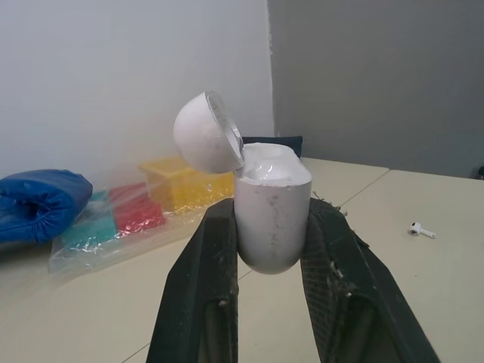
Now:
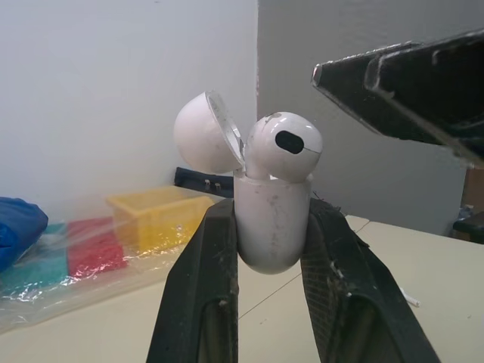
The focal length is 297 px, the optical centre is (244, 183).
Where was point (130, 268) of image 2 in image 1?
[170, 221]
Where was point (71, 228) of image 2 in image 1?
[113, 192]
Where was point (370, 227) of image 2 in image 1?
[389, 175]
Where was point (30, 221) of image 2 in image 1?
[80, 187]
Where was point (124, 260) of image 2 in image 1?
[164, 215]
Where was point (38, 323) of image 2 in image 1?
[103, 267]
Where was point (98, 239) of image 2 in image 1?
[139, 199]
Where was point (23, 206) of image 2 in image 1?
[70, 175]
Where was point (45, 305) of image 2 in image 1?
[105, 254]
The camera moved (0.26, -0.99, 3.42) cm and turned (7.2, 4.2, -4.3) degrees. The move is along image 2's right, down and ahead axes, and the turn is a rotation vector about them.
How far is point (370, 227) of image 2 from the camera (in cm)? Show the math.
In image 1: (389, 175)
Lens distortion: small
Corrected for the turn = (389, 175) rotated by (-7.2, -4.2, 4.3) degrees = (363, 222)
Shift in x = 363 - 370 = -7 px, too small to triangulate
Depth by eye: about 68.1 cm
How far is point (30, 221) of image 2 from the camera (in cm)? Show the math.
In image 1: (80, 187)
Lens distortion: small
Corrected for the turn = (80, 187) rotated by (-7.2, -4.2, 4.3) degrees = (48, 212)
Shift in x = 48 - 30 = 18 px
Pixels from centre = 48 - 244 = -196 px
Depth = (focal length * move right - pixels from centre * move ahead) / shift = (297 * 0.26 - (-196) * 3.42) / 18 = (77.22 - (-670.32)) / 18 = 747.54 / 18 = 41.5 cm
